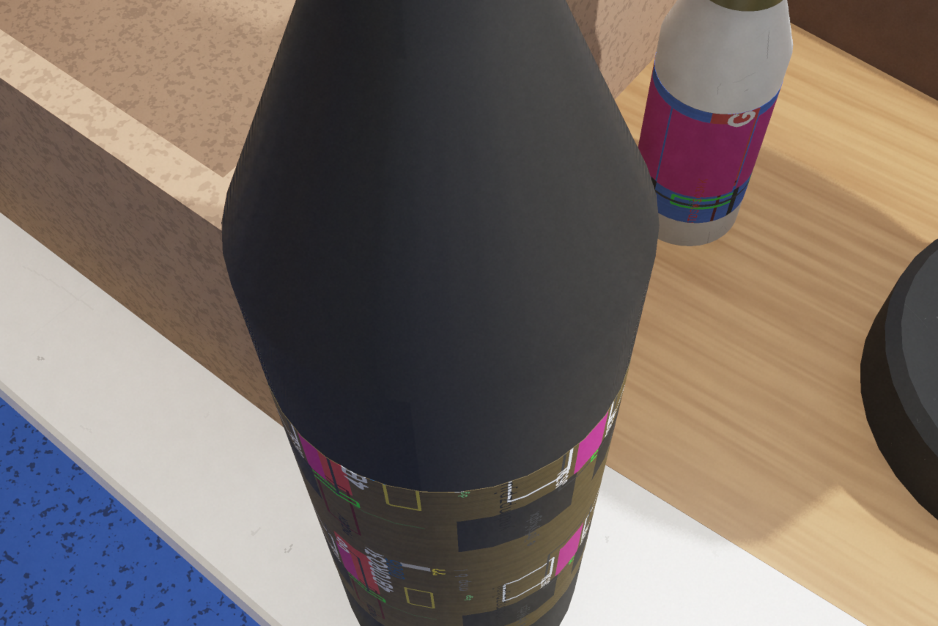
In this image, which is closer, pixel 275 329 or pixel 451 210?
pixel 451 210

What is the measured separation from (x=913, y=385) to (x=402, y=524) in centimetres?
19.8

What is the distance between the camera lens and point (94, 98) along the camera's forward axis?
28.6 centimetres

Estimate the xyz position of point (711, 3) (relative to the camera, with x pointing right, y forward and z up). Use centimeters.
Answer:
(7.4, 31.8, 9.4)

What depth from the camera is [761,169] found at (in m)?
0.42

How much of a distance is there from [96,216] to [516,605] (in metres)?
0.18

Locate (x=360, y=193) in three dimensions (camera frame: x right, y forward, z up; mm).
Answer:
(-15, 143, 16)

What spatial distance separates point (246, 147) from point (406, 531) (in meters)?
0.09

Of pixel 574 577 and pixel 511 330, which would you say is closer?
pixel 511 330

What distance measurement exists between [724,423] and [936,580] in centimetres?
8.3

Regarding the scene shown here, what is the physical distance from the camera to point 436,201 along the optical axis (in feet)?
0.47

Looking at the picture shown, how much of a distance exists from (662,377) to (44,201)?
22.4 centimetres

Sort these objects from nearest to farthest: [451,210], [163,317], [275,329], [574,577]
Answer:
[451,210], [275,329], [574,577], [163,317]

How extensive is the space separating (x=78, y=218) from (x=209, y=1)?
173 millimetres

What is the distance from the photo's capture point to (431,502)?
19.7cm

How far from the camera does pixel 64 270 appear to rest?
40.2 centimetres

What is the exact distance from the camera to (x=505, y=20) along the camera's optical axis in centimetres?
13.0

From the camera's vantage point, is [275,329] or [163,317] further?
[163,317]

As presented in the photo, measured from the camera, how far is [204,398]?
37.2 centimetres

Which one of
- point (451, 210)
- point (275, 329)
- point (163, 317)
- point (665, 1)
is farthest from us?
point (665, 1)

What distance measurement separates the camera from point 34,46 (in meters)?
0.46

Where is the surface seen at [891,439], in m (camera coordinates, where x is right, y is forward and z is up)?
(0.139, 0.344, -0.042)

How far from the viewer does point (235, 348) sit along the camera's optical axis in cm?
33.3
